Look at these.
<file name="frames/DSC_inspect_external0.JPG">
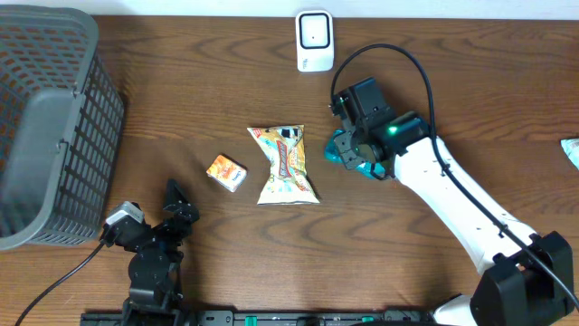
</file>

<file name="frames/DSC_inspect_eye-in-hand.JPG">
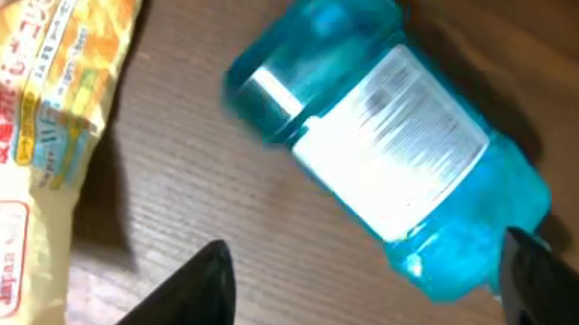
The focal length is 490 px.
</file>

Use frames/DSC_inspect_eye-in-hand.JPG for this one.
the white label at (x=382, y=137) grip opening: 5.2 centimeters.
